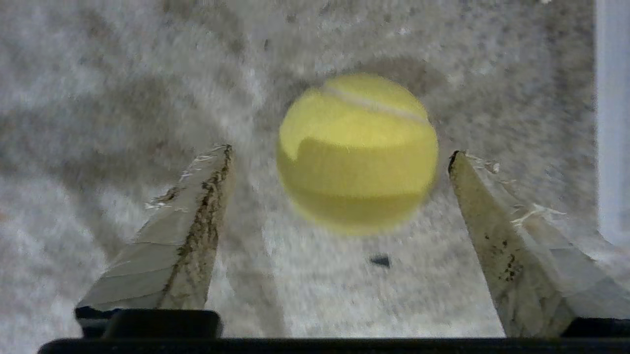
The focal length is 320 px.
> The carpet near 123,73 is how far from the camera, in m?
0.149 meters
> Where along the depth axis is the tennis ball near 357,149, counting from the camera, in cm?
11.2 centimeters
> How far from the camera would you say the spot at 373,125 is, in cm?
11.1 centimeters
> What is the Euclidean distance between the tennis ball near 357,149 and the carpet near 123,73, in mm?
118 millimeters
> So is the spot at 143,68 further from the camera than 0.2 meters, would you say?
no
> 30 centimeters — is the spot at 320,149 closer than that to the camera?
yes
